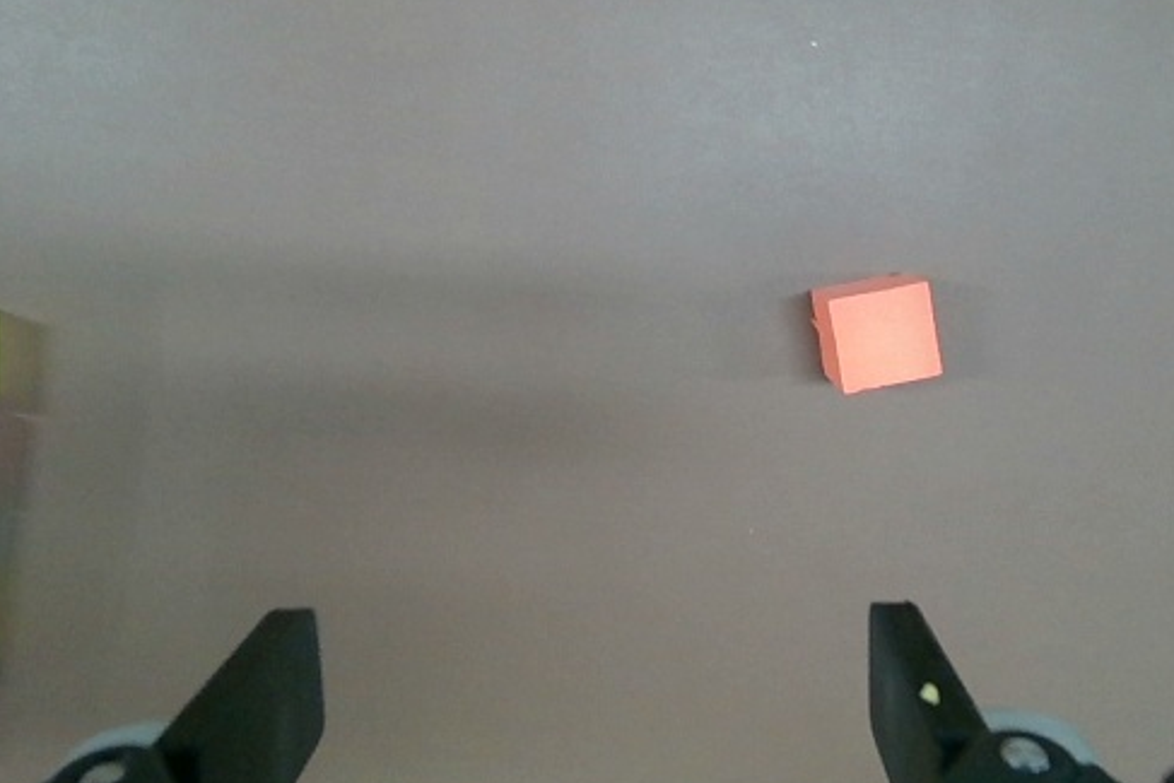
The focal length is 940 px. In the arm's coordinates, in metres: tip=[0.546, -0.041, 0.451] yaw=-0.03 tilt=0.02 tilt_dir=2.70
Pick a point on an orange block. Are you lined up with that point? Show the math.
Orange block: pixel (876, 324)
Spot straight below the gripper: (647, 294)
Gap right in the picture ~ 0.137 m
Gap up in the picture ~ -0.012 m
Picture right, in the arm's axes = (cos(yaw), sin(yaw)) = (cos(-0.03), sin(-0.03)) = (1.000, -0.030)
Picture up, in the arm's axes = (-sin(yaw), cos(yaw)) = (0.030, 1.000)
Move = gap right * picture right + gap up * picture up = 0.137 * (1.000, -0.030) + (-0.012) * (0.030, 1.000) = (0.137, -0.016) m
New position = tip + move = (0.546, -0.041) + (0.137, -0.016) = (0.683, -0.057) m
Length of the move = sqrt(0.137**2 + (-0.016)**2) = 0.138 m
Lined up (within 0.02 m)? 0.138 >= 0.02, so no
